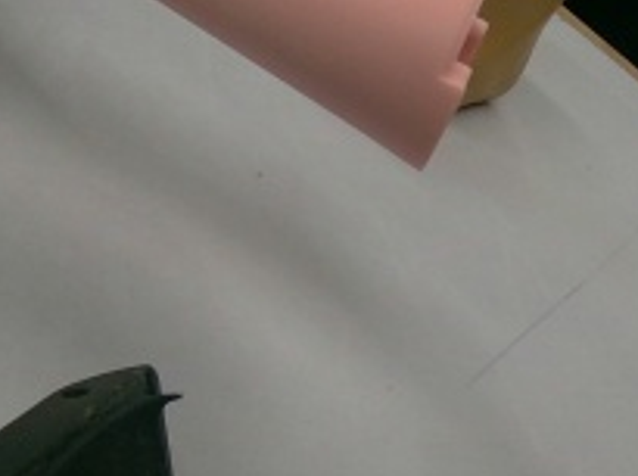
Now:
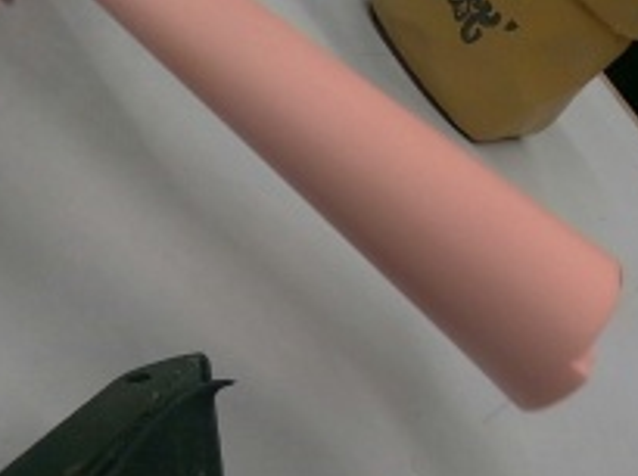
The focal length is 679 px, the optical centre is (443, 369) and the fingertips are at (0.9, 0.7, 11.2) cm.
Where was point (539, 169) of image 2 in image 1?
[514, 129]
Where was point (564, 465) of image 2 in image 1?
[566, 416]
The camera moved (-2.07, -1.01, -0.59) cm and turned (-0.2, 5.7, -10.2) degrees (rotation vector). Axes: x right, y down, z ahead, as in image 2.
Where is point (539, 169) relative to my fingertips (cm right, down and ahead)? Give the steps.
In image 1: (514, 129)
Lens distortion: small
With the camera's turn undone = (514, 129) rotated by (0.2, -5.7, 10.2) degrees = (488, 139)
Disparity in x = 488 − 539 = -51 px
Pixels from centre = 488 − 443 = 45 px
Depth = (focal length × move right − pixels from centre × move ahead) / disparity = (679 × (-2.07) − 45 × (-0.59)) / (-51) = (-1405.53 − (-26.55)) / (-51) = -1378.98 / (-51) = 27.0 cm
Right of the camera = (x − centre x) × depth / focal length = (539 − 443) × 27.0 / 679 = 3.8 cm
Down from the camera = (y − centre y) × depth / focal length = (169 − 369) × 27.0 / 679 = -8.0 cm
From the fingertips = (right, down, depth) − fingertips = (3.8, -8.0, 27.0) − (0.9, 0.7, 11.2) = (2.9, -8.7, 15.8) cm
Is that point where the fingertips would close? no
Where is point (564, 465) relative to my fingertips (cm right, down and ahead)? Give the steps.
In image 1: (566, 416)
Lens distortion: small
With the camera's turn undone = (566, 416) rotated by (0.2, -5.7, 10.2) degrees = (488, 428)
Disparity in x = 488 − 564 = -76 px
Pixels from centre = 488 − 443 = 45 px
Depth = (focal length × move right − pixels from centre × move ahead) / disparity = (679 × (-2.07) − 45 × (-0.59)) / (-76) = (-1405.53 − (-26.55)) / (-76) = -1378.98 / (-76) = 18.1 cm
Right of the camera = (x − centre x) × depth / focal length = (564 − 443) × 18.1 / 679 = 3.2 cm
Down from the camera = (y − centre y) × depth / focal length = (465 − 369) × 18.1 / 679 = 2.6 cm
From the fingertips = (right, down, depth) − fingertips = (3.2, 2.6, 18.1) − (0.9, 0.7, 11.2) = (2.3, 1.9, 6.9) cm
Is that point where the fingertips would close? no
